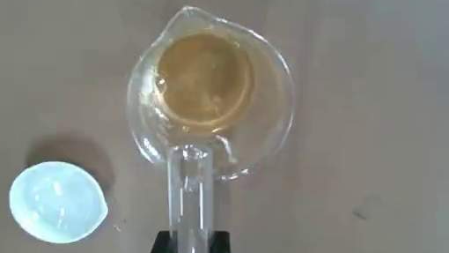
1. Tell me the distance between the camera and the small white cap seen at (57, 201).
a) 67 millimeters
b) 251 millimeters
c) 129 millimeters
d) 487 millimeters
b
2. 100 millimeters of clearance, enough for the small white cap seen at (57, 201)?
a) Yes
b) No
a
